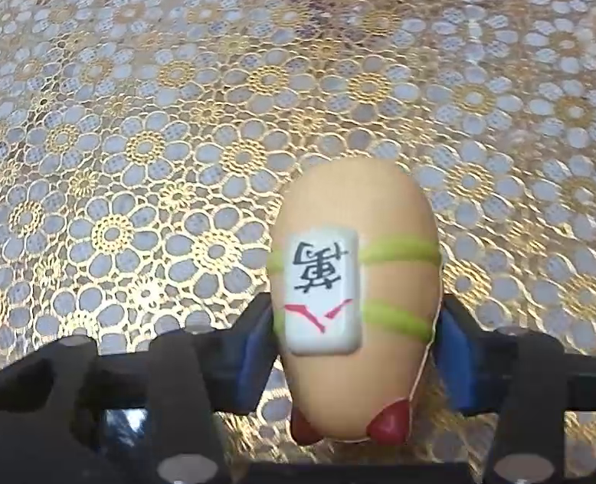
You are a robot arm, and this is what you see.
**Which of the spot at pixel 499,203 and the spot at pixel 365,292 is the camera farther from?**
spot at pixel 499,203

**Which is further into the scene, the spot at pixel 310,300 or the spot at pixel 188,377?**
spot at pixel 310,300

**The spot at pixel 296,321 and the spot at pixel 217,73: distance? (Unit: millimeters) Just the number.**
189

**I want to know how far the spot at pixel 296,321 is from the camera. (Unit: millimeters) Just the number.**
122

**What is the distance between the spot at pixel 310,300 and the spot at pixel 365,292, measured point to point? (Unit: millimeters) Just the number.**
12

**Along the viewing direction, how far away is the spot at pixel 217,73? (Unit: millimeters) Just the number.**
277

